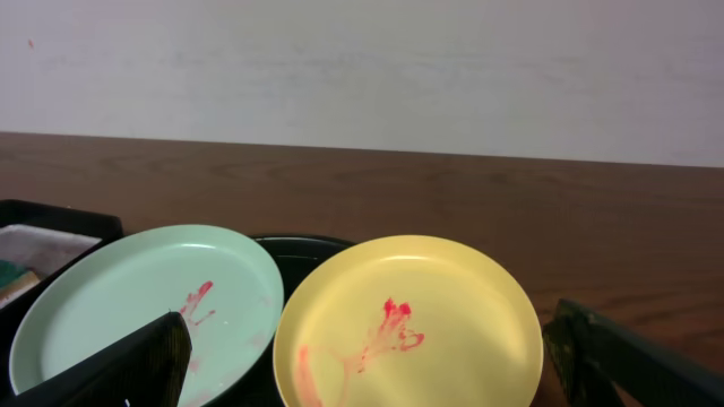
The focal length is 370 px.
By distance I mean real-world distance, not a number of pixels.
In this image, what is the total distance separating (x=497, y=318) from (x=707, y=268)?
0.249 metres

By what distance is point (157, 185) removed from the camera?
507 millimetres

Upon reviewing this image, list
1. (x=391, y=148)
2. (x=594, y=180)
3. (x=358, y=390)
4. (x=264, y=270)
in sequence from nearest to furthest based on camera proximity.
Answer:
(x=358, y=390)
(x=264, y=270)
(x=594, y=180)
(x=391, y=148)

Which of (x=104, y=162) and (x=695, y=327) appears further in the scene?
(x=104, y=162)

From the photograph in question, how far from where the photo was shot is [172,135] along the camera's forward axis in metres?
0.667

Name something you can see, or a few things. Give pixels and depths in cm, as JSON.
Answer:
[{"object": "yellow plate", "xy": [407, 329], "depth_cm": 28.1}]

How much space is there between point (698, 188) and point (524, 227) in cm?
27.3

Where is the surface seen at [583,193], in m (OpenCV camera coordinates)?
(0.290, -0.011, 0.471)

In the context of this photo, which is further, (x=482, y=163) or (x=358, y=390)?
(x=482, y=163)

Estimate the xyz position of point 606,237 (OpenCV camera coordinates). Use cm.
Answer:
(26.8, 3.9, 39.3)

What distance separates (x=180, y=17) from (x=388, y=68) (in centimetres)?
33.1

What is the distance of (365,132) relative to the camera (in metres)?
0.621

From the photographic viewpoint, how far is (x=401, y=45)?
540 millimetres

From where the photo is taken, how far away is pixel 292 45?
562mm

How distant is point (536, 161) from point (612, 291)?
0.269 m

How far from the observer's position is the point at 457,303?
11.27 inches

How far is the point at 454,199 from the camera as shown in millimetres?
464

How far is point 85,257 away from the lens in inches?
12.26
